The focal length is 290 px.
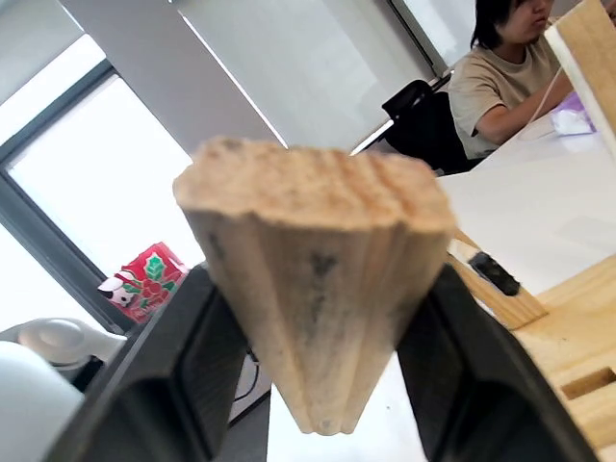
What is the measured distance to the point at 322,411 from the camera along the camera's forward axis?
0.106m

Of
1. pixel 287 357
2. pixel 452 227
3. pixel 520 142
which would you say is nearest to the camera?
pixel 452 227

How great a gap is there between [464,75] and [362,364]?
1189mm

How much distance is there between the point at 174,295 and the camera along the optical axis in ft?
0.206

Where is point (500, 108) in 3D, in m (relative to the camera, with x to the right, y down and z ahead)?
(0.584, -0.425, 0.903)

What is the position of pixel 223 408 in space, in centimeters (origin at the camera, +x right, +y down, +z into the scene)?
(-2.0, 3.7, 6.7)

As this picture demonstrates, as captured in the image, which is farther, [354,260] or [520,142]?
[520,142]

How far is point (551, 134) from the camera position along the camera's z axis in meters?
0.649

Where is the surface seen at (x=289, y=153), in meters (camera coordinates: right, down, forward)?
(-0.005, -0.021, 0.066)

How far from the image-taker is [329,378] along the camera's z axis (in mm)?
86

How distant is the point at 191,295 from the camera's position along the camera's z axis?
0.062m

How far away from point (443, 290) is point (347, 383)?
0.045 meters

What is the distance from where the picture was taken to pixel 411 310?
6.6 cm

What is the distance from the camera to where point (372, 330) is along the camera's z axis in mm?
69

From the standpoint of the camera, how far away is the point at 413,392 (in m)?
0.072

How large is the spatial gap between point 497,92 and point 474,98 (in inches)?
2.66

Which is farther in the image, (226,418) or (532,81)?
(532,81)

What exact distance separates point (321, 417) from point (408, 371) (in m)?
0.055

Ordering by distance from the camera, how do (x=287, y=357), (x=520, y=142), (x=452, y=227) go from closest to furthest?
1. (x=452, y=227)
2. (x=287, y=357)
3. (x=520, y=142)

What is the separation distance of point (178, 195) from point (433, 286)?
2.22 inches

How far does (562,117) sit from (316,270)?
75.5 cm

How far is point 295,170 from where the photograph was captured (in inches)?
2.47

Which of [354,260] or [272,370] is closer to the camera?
[354,260]
